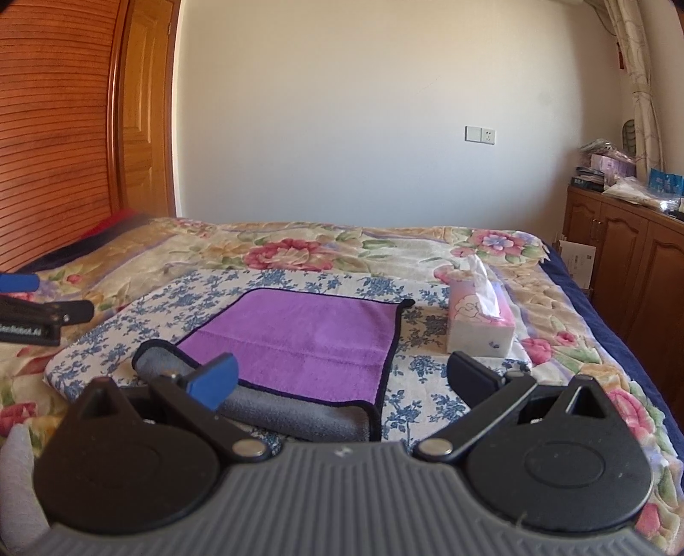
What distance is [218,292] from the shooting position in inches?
23.43

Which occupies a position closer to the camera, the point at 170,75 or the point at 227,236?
the point at 227,236

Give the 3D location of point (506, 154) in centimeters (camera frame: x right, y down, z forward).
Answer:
(91.8, -71.4, 152.3)

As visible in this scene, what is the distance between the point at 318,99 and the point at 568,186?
5.145ft

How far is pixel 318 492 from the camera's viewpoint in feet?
0.15

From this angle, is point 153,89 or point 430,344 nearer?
point 430,344

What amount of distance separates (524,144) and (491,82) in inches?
15.84

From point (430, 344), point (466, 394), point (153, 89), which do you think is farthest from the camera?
point (153, 89)

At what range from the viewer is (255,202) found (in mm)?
1926

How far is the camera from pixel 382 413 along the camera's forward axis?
312 millimetres

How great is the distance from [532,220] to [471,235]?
3.158 feet

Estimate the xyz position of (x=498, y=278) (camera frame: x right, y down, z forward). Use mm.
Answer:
(384, -4, 727)

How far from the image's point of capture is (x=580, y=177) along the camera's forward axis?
1373mm

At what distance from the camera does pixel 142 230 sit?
928 millimetres

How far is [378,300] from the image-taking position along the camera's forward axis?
558 mm

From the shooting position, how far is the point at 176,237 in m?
0.96

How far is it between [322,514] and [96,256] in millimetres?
990

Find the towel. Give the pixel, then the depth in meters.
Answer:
(299, 342), 0.426 meters
